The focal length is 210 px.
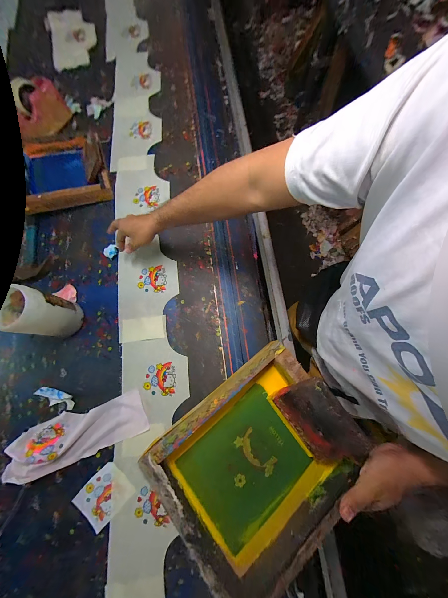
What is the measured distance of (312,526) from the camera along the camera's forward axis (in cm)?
29.4

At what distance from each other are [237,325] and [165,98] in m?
0.830

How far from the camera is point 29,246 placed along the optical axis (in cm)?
61.3

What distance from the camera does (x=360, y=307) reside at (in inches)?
10.58

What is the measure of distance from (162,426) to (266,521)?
0.276 metres

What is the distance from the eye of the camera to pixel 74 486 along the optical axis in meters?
0.465

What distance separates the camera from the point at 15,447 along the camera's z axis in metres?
0.474

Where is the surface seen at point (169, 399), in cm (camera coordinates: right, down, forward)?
(-13.3, 24.6, 50.9)

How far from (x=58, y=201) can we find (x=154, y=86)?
54.4 centimetres

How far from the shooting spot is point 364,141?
20.2 cm

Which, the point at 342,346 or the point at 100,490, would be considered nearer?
the point at 342,346

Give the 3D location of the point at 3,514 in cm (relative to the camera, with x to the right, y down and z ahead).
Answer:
(-48.5, 47.1, 45.3)

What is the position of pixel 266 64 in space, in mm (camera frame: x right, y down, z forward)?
(395, -2189, 1991)

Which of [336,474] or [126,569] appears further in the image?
[126,569]

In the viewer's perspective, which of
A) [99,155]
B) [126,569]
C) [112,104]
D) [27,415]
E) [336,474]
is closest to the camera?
[336,474]

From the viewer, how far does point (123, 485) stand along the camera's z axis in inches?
18.33

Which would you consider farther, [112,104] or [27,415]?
[112,104]

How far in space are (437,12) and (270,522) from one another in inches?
65.26

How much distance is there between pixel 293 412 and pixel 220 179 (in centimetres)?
39.2

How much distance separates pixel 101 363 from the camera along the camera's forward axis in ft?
1.756

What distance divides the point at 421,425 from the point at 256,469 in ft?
0.787

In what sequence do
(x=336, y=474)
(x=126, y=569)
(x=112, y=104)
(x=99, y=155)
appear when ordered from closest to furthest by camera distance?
(x=336, y=474), (x=126, y=569), (x=99, y=155), (x=112, y=104)

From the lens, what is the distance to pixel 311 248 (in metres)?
1.543
